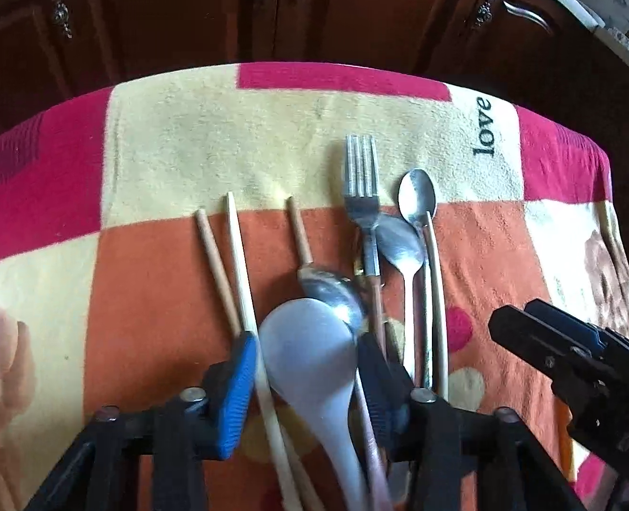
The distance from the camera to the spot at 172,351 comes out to 138 millimeters.
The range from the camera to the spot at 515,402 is 147 millimeters.
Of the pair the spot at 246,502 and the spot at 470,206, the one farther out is the spot at 470,206.
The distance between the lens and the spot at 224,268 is 162 millimeters.
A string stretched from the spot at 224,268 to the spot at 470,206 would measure 185 millimeters.
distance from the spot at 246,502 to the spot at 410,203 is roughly 211 millimeters
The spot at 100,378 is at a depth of 123 millimeters.
